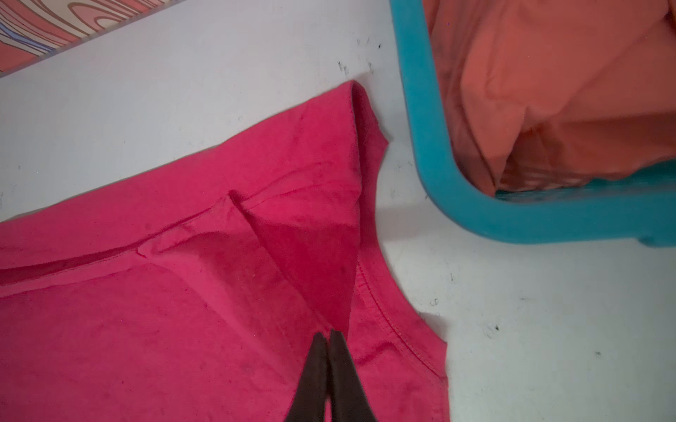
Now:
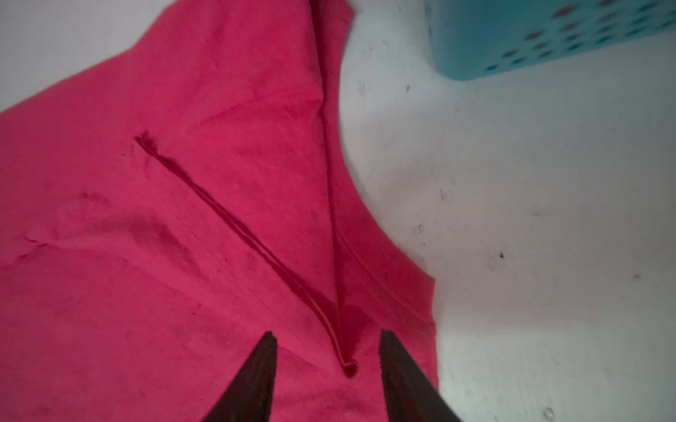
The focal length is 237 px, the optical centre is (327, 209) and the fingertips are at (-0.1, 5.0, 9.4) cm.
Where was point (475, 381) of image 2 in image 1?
out of view
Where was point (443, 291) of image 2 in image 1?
[453, 352]
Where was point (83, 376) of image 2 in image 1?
[162, 398]
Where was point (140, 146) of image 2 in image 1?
[230, 199]
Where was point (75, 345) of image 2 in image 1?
[158, 370]
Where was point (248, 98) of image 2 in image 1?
[309, 184]
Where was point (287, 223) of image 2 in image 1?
[322, 272]
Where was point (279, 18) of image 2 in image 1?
[336, 137]
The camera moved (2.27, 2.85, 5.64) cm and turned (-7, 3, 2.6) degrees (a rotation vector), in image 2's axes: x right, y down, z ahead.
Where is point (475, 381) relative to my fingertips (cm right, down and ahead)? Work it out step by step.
Match in image 1: out of view, so can't triangulate
Depth by eye ≈ 12.0 cm
Right of the camera ≈ 7.6 cm
Down from the camera ≈ 8.2 cm
Offset = (right, down, depth) - fingertips = (7.6, 8.2, 12.0) - (-0.1, 5.0, 9.4) = (7.7, 3.2, 2.6) cm
Between the fingers? no
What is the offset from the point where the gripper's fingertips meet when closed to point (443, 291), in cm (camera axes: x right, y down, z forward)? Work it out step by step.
Match in image 1: (453, 352)
Lens distortion: small, but non-square pixels can throw off triangulation
Depth by eye ≈ 12.5 cm
Right of the camera ≈ 6.1 cm
Down from the camera ≈ 4.1 cm
Offset = (right, down, depth) - fingertips = (6.1, 4.1, 12.5) - (-0.1, 5.0, 9.4) = (6.2, -0.9, 3.1) cm
Between the fingers? no
